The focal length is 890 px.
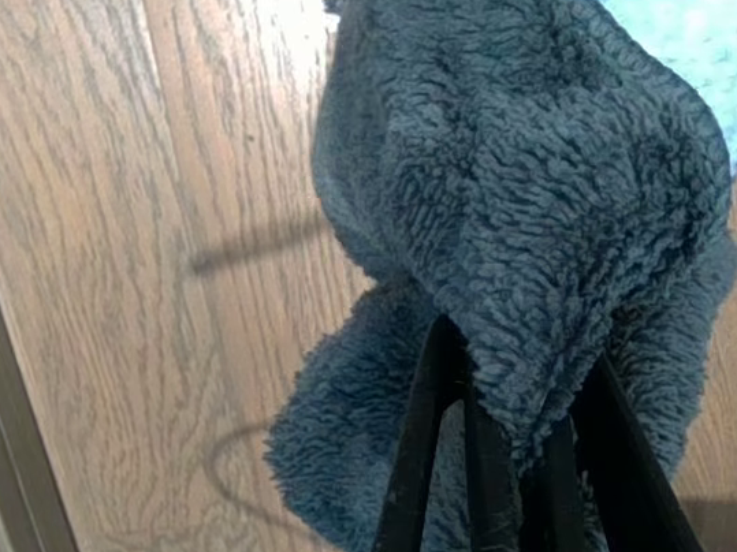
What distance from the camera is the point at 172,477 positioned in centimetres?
55.8

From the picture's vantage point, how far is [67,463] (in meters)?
0.562

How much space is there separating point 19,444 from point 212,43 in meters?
0.257

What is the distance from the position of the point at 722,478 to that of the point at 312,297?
0.893ft

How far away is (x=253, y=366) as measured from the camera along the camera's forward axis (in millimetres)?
530

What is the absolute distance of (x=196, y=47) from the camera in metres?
0.477

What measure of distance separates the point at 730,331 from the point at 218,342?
0.295m

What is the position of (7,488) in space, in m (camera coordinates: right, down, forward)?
(-0.205, 0.122, 0.517)

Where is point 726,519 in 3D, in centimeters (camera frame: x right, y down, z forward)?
(22.5, 15.2, 53.4)

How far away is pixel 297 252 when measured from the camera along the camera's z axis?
1.659 feet

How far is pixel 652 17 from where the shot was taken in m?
0.139

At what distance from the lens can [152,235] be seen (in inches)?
20.10

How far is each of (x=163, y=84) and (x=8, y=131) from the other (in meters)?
0.089

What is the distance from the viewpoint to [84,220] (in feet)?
1.677

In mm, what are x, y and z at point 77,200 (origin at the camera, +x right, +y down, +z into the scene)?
(-157, -40, 507)

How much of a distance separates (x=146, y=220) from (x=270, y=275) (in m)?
0.073

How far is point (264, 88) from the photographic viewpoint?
18.89 inches
